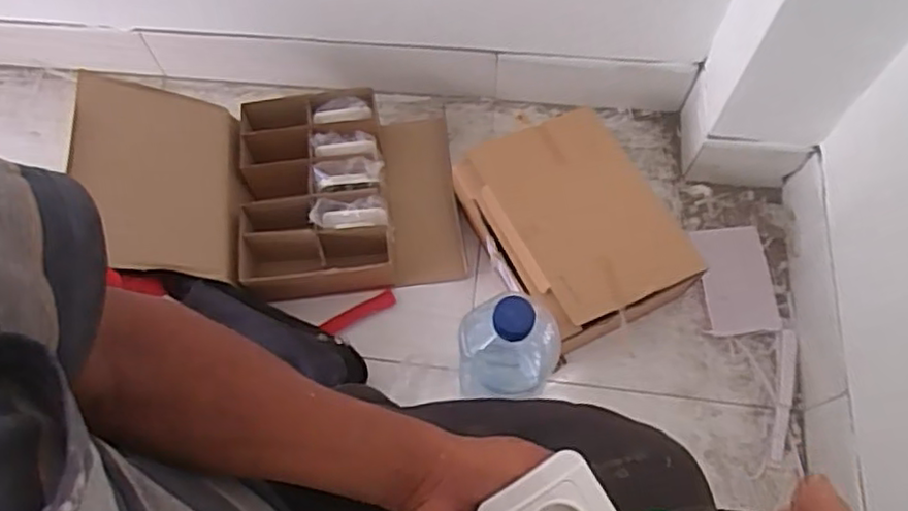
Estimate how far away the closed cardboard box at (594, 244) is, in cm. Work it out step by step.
Edge pixels: (505, 133), (643, 314)
Real span ≈ 27.4 cm
Span in the image = √((643 - 505)² + (314 - 133)²) = 228 px
Focal length ≈ 680 px
Depth = focal length · real span / span in the image = 680 · 27.4 / 228 = 81.7 cm
